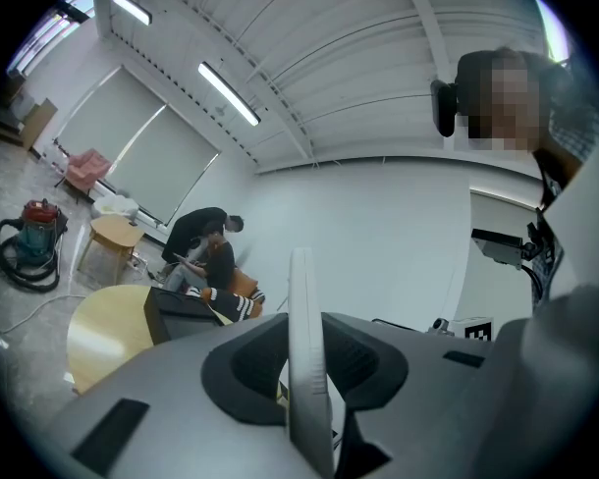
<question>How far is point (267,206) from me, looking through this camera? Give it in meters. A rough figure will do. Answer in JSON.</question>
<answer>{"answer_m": 2.6}</answer>
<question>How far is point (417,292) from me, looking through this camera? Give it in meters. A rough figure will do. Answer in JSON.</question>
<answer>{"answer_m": 0.9}</answer>
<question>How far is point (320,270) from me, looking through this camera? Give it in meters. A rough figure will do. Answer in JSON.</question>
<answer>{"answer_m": 1.4}</answer>
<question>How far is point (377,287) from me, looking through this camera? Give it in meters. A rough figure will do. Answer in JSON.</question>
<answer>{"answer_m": 1.1}</answer>
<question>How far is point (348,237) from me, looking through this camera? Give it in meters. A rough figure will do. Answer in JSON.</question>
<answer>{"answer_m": 1.4}</answer>
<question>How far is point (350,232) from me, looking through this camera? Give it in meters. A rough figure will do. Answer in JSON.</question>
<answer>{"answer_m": 1.4}</answer>
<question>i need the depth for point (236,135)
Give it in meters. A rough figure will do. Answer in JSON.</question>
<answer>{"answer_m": 2.8}</answer>
